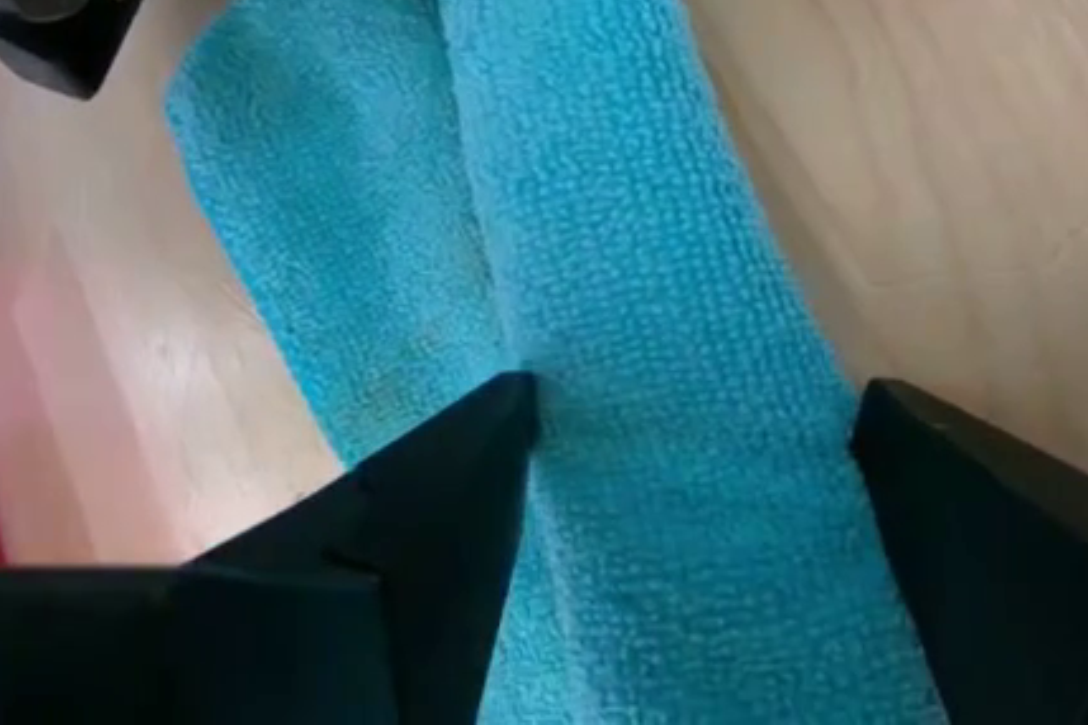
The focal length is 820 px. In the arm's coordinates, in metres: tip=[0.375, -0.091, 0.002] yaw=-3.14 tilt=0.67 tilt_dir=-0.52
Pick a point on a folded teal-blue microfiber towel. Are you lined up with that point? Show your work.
Folded teal-blue microfiber towel: pixel (622, 320)
Going straight down, the gripper lands at: (704, 419)
Error right in the picture ≈ -0.010 m
Error up in the picture ≈ 0.013 m
Picture right, in the arm's axes = (cos(yaw), sin(yaw)) = (cos(-3.14), sin(-3.14)) = (-1.000, -0.002)
Picture up, in the arm's axes = (-sin(yaw), cos(yaw)) = (0.002, -1.000)
Move = error right × picture right + error up × picture up = -0.010 × (-1.000, -0.002) + 0.013 × (0.002, -1.000) = (0.010, -0.013) m
Goal = tip + move = (0.375, -0.091) + (0.010, -0.013) = (0.385, -0.104) m
Length of the move = √(0.010² + (-0.013)²) = 0.016 m
Lined up (within 0.02 m)? 0.016 < 0.02, so yes
